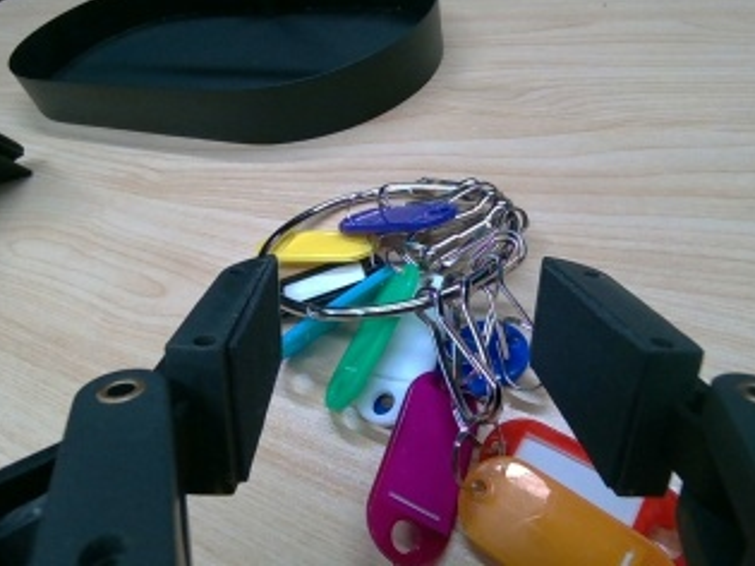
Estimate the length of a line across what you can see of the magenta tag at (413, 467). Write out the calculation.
Physical size ≈ 1.8 cm
Opposite edges: (380, 467), (455, 469)
Size in the image = √((455 − 380)² + (469 − 467)²) = 75 px
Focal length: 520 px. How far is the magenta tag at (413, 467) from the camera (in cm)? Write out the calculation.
Depth = focal length × physical size / size in the image = 520 × 1.8 / 75 = 12.5 cm
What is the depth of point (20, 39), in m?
0.46
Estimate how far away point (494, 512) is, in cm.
11.3
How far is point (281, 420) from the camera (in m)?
0.15
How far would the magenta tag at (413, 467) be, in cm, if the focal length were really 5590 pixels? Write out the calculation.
Depth = focal length × physical size / size in the image = 5590 × 1.8 / 75 = 134.2 cm
